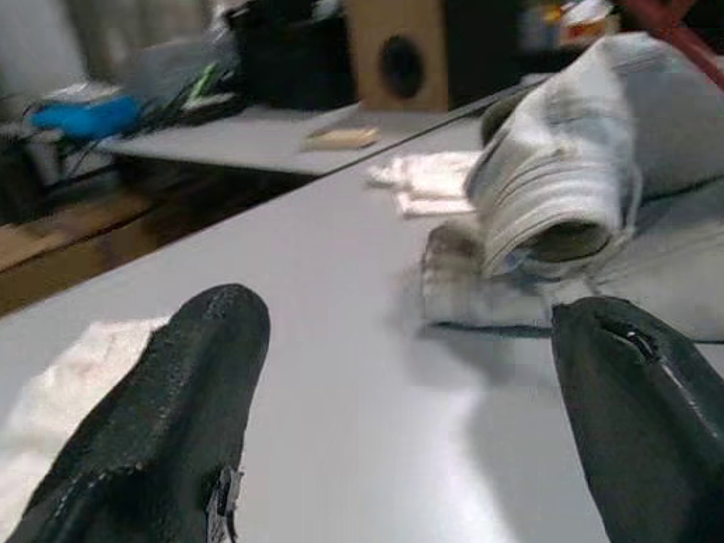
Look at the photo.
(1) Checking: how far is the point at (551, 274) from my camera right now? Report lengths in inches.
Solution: 13.0 in
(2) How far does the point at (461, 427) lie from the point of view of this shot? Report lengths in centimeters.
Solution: 30.7 cm
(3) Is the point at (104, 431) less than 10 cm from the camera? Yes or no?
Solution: Yes
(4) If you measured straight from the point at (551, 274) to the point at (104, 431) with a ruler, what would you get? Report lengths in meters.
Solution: 0.302 m
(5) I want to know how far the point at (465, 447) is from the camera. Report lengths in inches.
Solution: 11.6 in
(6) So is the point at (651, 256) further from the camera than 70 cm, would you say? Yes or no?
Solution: No
